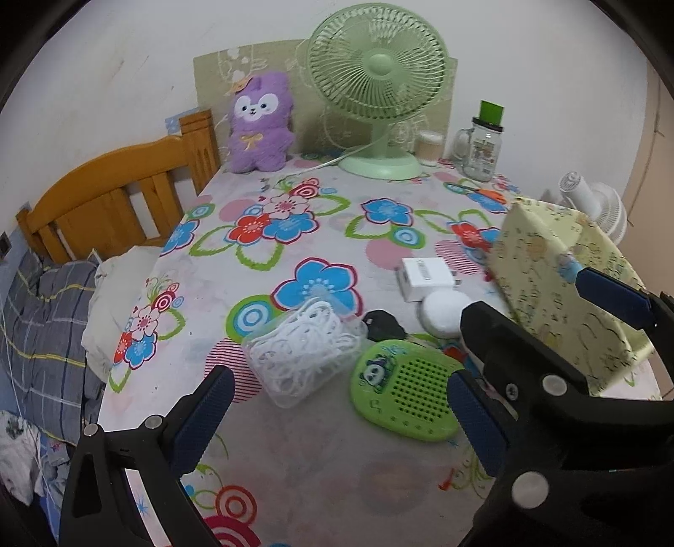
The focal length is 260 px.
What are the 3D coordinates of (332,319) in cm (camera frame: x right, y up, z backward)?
(-0.5, -2.0, -20.1)

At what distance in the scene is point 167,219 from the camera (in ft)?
1.848

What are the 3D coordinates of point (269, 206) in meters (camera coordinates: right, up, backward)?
(-0.103, 0.128, -0.356)

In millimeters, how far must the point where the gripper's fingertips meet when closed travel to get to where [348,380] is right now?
63

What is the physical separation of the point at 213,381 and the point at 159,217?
680 millimetres

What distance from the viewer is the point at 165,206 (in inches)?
21.01

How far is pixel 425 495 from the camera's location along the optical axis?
12.6cm

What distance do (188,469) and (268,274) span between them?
0.710 ft

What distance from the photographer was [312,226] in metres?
0.321

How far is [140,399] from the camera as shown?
15.8cm

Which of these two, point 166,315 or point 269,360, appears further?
point 166,315

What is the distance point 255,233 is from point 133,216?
1.806ft

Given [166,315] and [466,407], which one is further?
[166,315]

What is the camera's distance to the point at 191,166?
0.468 meters

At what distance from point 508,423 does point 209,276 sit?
28.3 centimetres

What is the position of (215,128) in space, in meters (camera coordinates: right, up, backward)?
(-0.282, 0.378, -0.450)

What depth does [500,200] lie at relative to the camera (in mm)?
415

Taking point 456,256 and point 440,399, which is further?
point 456,256

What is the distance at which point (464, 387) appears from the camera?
0.092 m

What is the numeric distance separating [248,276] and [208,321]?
0.215 feet

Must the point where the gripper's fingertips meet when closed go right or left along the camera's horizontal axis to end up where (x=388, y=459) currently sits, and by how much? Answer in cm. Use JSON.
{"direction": "right", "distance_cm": 3.3}

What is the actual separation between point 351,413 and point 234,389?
0.306ft

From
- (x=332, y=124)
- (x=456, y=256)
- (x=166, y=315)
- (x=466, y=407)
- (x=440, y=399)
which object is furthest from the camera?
(x=332, y=124)

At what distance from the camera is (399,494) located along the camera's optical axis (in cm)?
12.8

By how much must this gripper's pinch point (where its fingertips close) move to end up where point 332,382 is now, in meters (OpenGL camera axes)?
(-0.005, -0.031, -0.054)

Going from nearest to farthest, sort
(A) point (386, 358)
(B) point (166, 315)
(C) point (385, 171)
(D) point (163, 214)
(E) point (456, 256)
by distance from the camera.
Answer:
1. (A) point (386, 358)
2. (B) point (166, 315)
3. (E) point (456, 256)
4. (C) point (385, 171)
5. (D) point (163, 214)

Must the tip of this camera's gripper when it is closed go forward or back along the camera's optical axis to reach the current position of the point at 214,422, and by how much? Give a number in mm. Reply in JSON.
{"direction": "back", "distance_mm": 46}
